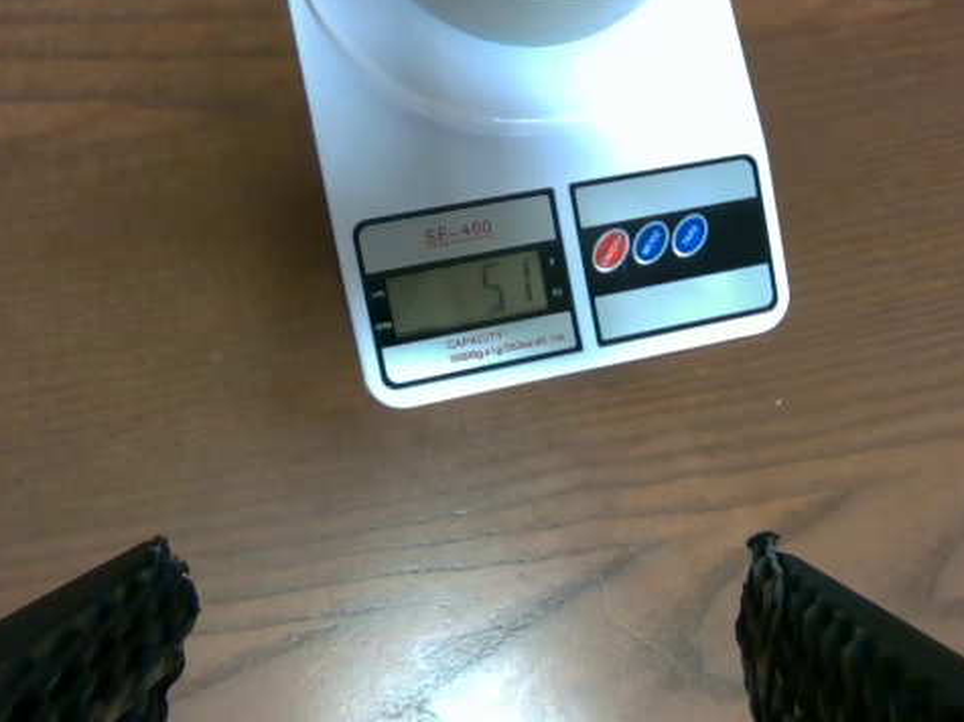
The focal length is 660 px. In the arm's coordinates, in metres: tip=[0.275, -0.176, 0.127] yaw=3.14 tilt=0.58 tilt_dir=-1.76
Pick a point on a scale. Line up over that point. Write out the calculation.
Scale: at (544, 171)
Spot straight below the gripper: (422, 499)
Offset right in the image ≈ 0.038 m
Offset up in the image ≈ 0.109 m
Image right, in the arm's axes = (cos(yaw), sin(yaw)) = (cos(3.14), sin(3.14)) = (-1.000, 0.002)
Image up, in the arm's axes = (-sin(yaw), cos(yaw)) = (-0.002, -1.000)
Move = offset right * image right + offset up * image up = 0.038 * (-1.000, 0.002) + 0.109 * (-0.002, -1.000) = (-0.038, -0.109) m
Goal = tip + move = (0.275, -0.176) + (-0.038, -0.109) = (0.237, -0.285) m
Length of the move = sqrt((-0.038)^2 + (-0.109)^2) = 0.115 m
Lined up already (within 0.02 m)? 0.115 >= 0.02, so no
